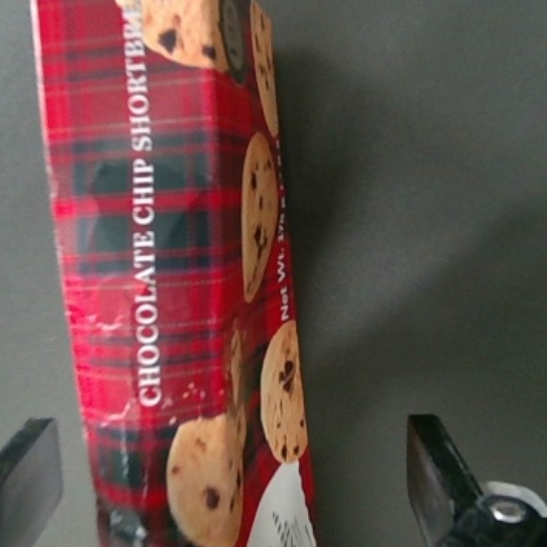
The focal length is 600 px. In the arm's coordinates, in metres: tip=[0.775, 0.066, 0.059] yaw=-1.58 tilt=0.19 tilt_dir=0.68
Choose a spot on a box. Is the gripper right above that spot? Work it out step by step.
Box: at (179, 265)
Spot straight below the gripper: (228, 418)
Error right in the image ≈ -0.003 m
Error up in the image ≈ 0.045 m
Image right, in the arm's axes = (cos(yaw), sin(yaw)) = (cos(-1.58), sin(-1.58)) = (-0.009, -1.000)
Image up, in the arm's axes = (-sin(yaw), cos(yaw)) = (1.000, -0.009)
Move = error right × image right + error up × image up = -0.003 × (-0.009, -1.000) + 0.045 × (1.000, -0.009) = (0.045, 0.003) m
Goal = tip + move = (0.775, 0.066) + (0.045, 0.003) = (0.820, 0.069) m
Length of the move = √(0.045² + 0.003²) = 0.045 m
Lined up (within 0.02 m)? 0.045 ≥ 0.02, so no
